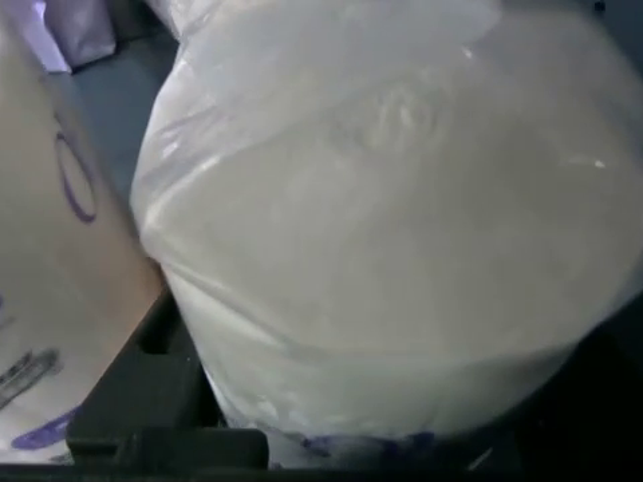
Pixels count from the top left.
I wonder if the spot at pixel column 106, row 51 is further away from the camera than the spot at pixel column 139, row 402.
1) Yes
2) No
1
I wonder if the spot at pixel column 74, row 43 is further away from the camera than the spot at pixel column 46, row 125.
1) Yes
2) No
1
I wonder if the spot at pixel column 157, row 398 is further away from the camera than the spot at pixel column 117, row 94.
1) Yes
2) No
2
